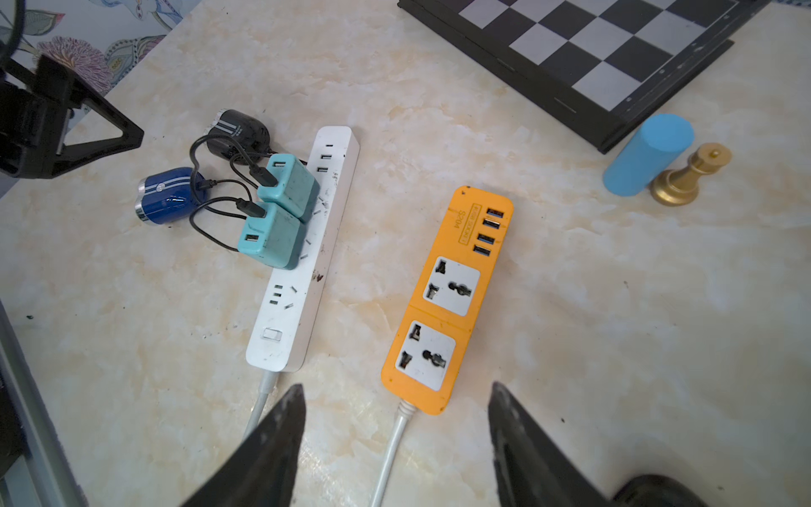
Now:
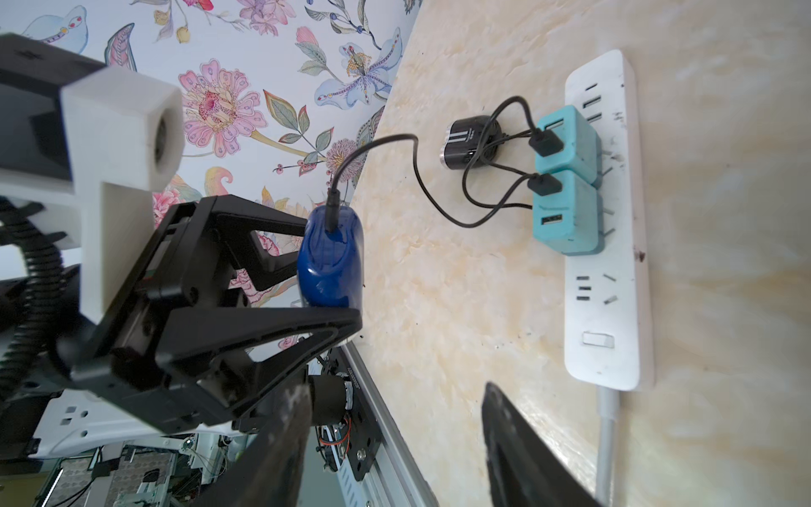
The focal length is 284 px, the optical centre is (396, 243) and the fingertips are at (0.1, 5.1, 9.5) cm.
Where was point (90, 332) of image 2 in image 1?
out of view
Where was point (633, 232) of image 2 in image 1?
[317, 260]
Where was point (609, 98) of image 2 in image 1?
[335, 160]
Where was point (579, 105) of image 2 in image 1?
[318, 155]
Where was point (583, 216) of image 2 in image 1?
[277, 241]
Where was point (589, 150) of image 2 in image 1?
[300, 192]
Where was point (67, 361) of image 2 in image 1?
out of view
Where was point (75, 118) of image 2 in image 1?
out of view
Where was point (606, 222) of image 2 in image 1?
[304, 249]
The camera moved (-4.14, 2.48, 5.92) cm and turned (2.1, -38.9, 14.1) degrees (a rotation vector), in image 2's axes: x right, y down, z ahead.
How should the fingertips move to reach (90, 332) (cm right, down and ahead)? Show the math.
Match in image 1: out of view, so can't triangulate
Depth: about 11.5 cm
Right of the camera: about -12.4 cm
Down from the camera: about 3.4 cm
From the fingertips = (right, down, depth) - fingertips = (-12.4, 3.4, 11.5) - (0.1, 5.1, 9.5) = (-12.5, -1.7, 2.0) cm
Would closing now pinch that exact spot? no
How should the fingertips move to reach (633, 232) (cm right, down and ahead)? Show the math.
Match in image 1: (317, 260)
Lens distortion: small
Corrected for the turn = (317, 260) rotated by (-2.1, 38.9, -14.1) degrees = (525, 266)
Disparity in x = 525 - 633 = -108 px
Pixels from centre = 525 - 396 = 129 px
Depth = (focal length * move right - pixels from centre * move ahead) / disparity = (284 * (-4.14) - 129 * 5.92) / (-108) = (-1175.76 - 763.68) / (-108) = -1939.44 / (-108) = 18.0 cm
Right of the camera = (x - centre x) * depth / focal length = (633 - 396) * 18.0 / 284 = 15.0 cm
Down from the camera = (y - centre y) * depth / focal length = (232 - 243) * 18.0 / 284 = -0.7 cm
From the fingertips = (right, down, depth) - fingertips = (15.0, -0.7, 18.0) - (0.1, 5.1, 9.5) = (14.9, -5.8, 8.5) cm
Would closing now pinch that exact spot? no
